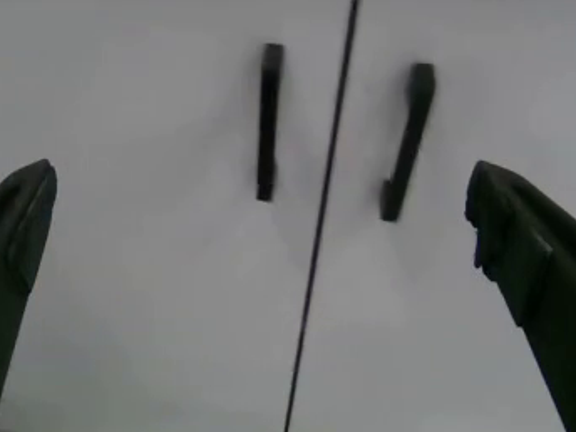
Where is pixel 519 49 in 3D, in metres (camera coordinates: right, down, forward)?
(0.117, -0.086, 0.289)

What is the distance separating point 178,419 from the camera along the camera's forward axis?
0.585 metres

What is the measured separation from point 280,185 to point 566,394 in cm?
27.6

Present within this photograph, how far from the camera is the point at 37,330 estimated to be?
50.8 cm

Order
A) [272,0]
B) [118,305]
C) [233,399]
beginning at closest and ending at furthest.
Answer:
[272,0], [118,305], [233,399]

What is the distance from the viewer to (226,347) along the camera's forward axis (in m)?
0.490

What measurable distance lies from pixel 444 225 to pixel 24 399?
50.9 cm

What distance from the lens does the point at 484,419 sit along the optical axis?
0.522m

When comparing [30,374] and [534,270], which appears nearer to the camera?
[534,270]

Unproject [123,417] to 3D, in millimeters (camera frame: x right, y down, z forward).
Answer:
(-185, 226, 601)

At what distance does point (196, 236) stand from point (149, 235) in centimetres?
3.7

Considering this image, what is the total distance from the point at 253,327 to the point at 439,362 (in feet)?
0.510

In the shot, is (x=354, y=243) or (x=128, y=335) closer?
(x=354, y=243)

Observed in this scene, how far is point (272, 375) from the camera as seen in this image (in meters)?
0.512

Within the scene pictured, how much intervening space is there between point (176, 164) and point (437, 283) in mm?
206

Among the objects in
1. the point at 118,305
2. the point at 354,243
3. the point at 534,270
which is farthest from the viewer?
the point at 118,305

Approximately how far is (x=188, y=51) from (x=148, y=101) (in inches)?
1.77

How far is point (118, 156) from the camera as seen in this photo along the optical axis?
360mm

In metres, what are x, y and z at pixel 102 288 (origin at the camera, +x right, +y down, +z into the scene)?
(-0.159, 0.063, 0.455)

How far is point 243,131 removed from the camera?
13.28 inches

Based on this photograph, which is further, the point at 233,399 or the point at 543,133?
the point at 233,399

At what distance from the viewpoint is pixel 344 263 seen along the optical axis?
0.405m

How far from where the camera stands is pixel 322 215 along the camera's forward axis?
14.82 inches
